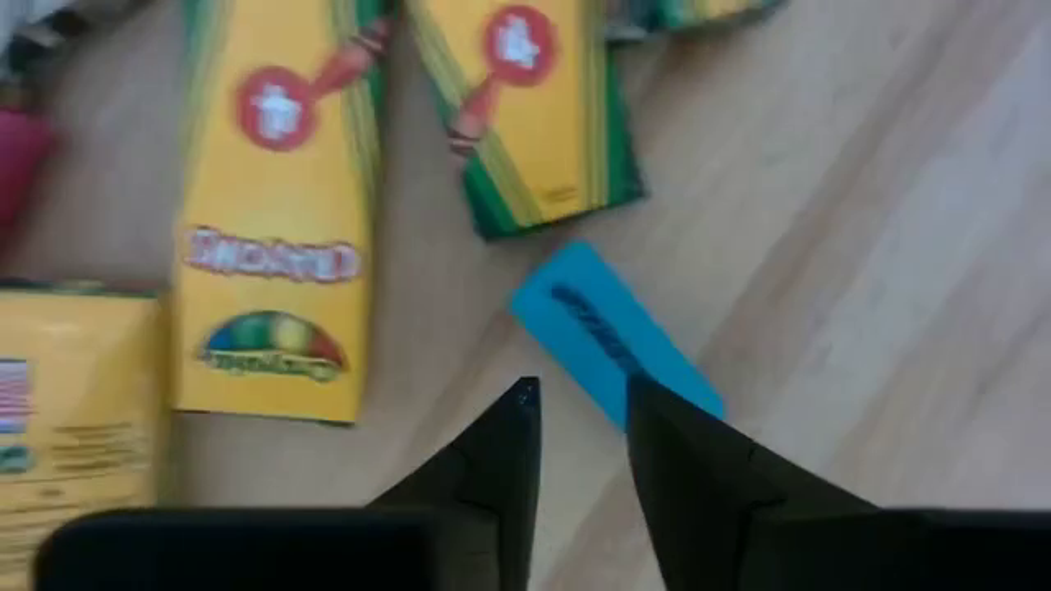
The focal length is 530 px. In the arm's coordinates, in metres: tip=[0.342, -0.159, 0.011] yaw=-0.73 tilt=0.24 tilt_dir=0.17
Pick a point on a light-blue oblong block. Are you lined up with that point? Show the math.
Light-blue oblong block: at (616, 337)
Spot straight below the gripper: (563, 372)
Offset right in the picture: about 0.012 m
Offset up in the picture: about 0.009 m
Picture right, in the arm's axes = (cos(yaw), sin(yaw)) = (cos(-0.73), sin(-0.73)) = (0.745, -0.667)
Picture up, in the arm's axes = (-sin(yaw), cos(yaw)) = (0.667, 0.745)
Move = offset right * picture right + offset up * picture up = 0.012 * (0.745, -0.667) + 0.009 * (0.667, 0.745) = (0.015, -0.001) m
Goal = tip + move = (0.342, -0.159) + (0.015, -0.001) = (0.357, -0.160) m
Distance to move = sqrt(0.015^2 + (-0.001)^2) = 0.015 m
Lined up (within 0.02 m)? 0.015 < 0.02, so yes
